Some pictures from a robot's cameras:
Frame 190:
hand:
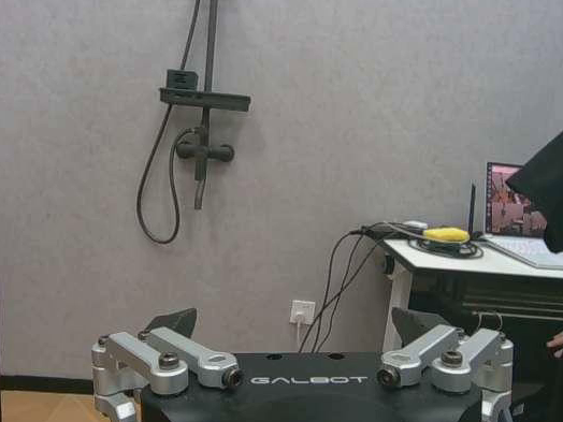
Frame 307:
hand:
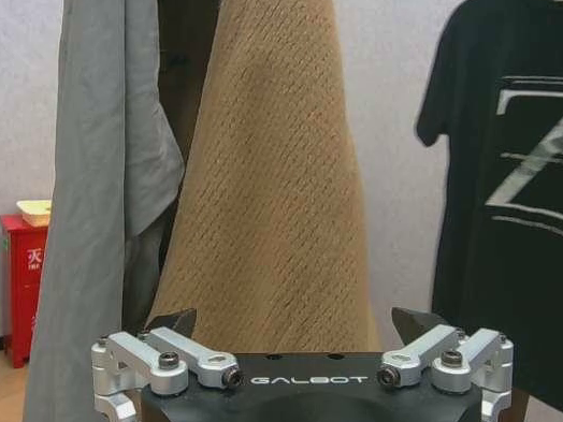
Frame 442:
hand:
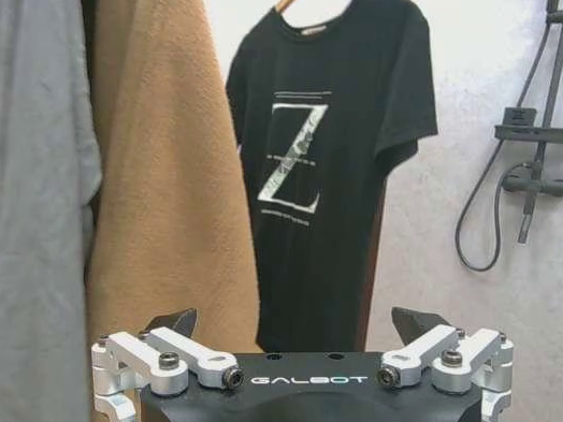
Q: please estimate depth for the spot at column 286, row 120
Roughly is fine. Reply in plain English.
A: Around 659mm.
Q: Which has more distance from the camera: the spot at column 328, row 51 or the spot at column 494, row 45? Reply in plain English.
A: I'd go with the spot at column 494, row 45.
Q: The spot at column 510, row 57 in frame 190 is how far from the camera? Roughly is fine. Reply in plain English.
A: Maybe 1255mm.
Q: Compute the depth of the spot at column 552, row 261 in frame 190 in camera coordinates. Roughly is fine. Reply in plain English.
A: Its depth is about 974mm.
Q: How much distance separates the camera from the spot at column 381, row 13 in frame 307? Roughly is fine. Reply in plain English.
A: 1553mm from the camera.
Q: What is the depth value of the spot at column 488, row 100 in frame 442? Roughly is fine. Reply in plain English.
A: I'd estimate 1288mm.
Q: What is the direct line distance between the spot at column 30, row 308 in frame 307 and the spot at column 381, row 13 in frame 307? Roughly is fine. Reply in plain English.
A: About 1685mm, straight-line.
